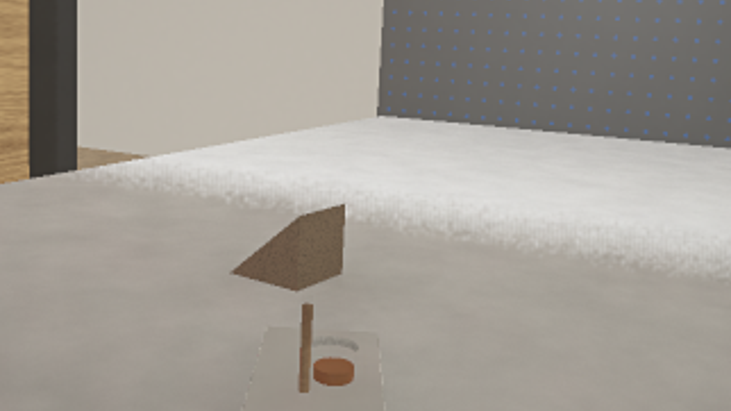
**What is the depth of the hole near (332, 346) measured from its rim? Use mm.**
5

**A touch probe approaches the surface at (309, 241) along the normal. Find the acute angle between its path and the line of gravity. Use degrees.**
90

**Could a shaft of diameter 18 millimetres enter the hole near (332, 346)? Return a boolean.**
true

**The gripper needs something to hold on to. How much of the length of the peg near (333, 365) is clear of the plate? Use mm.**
6

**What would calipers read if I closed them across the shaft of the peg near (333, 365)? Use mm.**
21

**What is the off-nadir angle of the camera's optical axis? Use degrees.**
78

